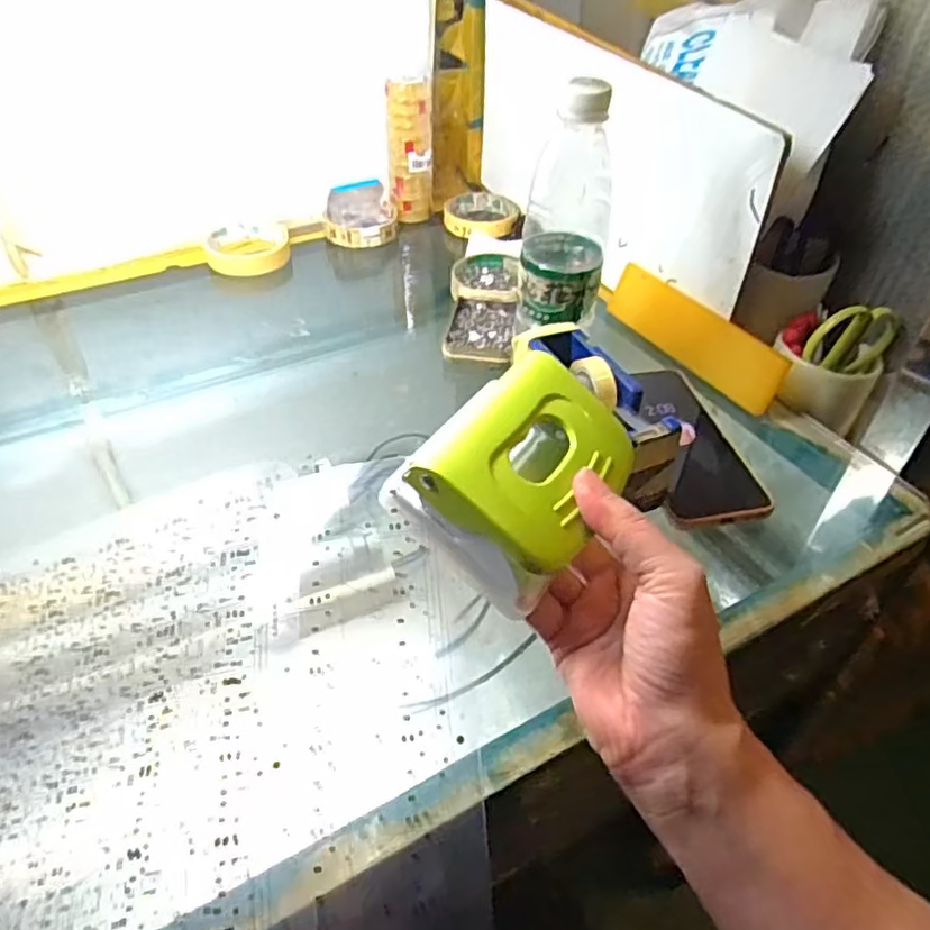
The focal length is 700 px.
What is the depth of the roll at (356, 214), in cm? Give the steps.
Edges: (324, 214), (396, 214)
True size ≈ 8.0 cm
Size in pixels = 396 - 324 = 72 px
Depth = focal length × true size / size in pixels = 700 × 8.0 / 72 = 77.8 cm
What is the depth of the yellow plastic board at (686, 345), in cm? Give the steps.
Edges: (617, 285), (777, 392)
True size ≈ 16.6 cm
Size in pixels = √((777 - 617)² + (392 - 285)²) = 192 px
Depth = focal length × true size / size in pixels = 700 × 16.6 / 192 = 60.5 cm
